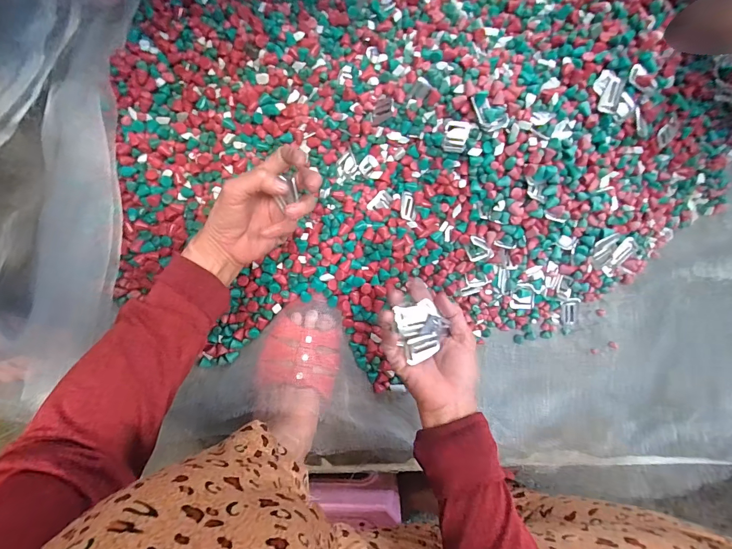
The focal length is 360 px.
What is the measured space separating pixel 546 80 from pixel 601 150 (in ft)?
0.362

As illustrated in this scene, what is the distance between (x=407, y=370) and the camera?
1.205 feet

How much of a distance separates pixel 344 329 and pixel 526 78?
1.233 feet

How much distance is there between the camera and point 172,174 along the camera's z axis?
453 mm

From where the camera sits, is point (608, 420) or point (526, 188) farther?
point (608, 420)

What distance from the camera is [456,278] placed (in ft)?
1.604

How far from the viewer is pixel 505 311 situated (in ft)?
1.665

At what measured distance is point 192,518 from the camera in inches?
6.28

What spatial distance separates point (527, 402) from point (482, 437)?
200mm

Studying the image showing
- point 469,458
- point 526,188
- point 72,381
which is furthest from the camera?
point 526,188

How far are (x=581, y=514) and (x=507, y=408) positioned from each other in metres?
0.136

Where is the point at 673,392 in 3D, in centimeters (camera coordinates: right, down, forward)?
(45.4, 17.5, 53.4)

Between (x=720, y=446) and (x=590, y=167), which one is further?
(x=720, y=446)

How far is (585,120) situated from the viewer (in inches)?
16.97

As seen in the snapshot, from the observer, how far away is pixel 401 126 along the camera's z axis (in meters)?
0.447

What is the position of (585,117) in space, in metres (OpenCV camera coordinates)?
(0.262, -0.187, 0.431)

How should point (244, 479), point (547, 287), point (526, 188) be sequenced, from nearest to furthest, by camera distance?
1. point (244, 479)
2. point (526, 188)
3. point (547, 287)

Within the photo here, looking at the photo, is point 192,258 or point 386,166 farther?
point 386,166

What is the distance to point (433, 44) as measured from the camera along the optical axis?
1.425ft

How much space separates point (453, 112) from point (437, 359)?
0.289 meters

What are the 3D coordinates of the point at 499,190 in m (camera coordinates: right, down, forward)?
(0.165, -0.104, 0.449)

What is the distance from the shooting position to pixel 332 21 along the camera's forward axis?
47.0 cm

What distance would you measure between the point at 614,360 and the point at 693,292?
13.8 cm
